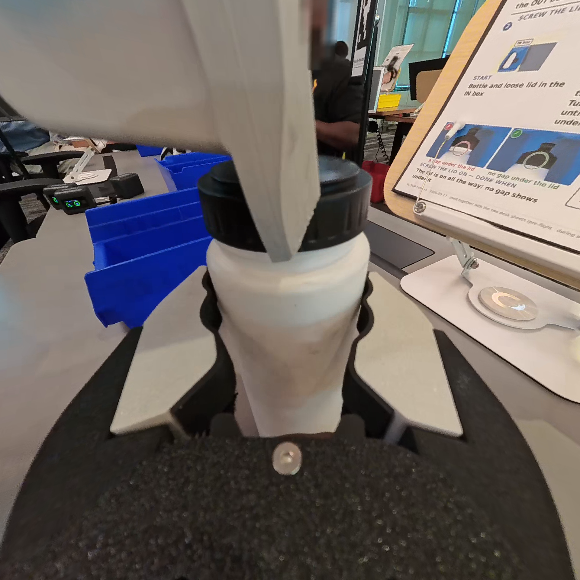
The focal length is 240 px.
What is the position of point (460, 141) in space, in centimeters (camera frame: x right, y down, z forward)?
(17.5, -15.2, 25.0)

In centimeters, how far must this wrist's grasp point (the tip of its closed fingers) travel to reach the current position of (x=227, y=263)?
5.9

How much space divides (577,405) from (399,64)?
3.55 meters

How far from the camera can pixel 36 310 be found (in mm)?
357

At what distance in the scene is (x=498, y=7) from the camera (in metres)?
0.24

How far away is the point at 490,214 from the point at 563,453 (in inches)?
8.11

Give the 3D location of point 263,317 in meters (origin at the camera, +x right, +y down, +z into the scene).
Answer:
(-0.010, 0.010, 0.092)

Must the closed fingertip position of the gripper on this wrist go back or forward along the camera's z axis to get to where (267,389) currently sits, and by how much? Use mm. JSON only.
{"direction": "back", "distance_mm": 18}

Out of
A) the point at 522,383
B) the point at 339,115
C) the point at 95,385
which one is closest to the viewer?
the point at 95,385

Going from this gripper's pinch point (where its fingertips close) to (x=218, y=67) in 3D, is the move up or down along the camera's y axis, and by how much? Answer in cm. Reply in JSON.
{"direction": "up", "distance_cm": 2.2}

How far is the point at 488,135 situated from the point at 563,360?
24.4 cm

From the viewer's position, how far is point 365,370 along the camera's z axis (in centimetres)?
7.2

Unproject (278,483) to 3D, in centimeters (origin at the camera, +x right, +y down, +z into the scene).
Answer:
(-0.2, 3.6, 4.6)

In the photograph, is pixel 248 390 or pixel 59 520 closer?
pixel 59 520

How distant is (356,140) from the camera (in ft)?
3.35

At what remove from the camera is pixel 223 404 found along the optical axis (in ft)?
0.25

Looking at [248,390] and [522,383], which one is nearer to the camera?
[248,390]

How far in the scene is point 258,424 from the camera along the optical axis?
0.545 feet

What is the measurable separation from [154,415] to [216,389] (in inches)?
0.61

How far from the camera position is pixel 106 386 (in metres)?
0.07

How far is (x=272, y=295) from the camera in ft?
0.28

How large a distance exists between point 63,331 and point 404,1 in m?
7.27

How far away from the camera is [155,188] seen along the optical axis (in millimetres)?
848

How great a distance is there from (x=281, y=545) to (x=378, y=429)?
0.04 m

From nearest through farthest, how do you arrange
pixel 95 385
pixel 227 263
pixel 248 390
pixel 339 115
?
pixel 95 385 → pixel 227 263 → pixel 248 390 → pixel 339 115

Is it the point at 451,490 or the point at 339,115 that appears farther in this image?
the point at 339,115

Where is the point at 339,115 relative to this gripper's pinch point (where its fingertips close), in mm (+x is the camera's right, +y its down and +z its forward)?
(208, -716, 872)
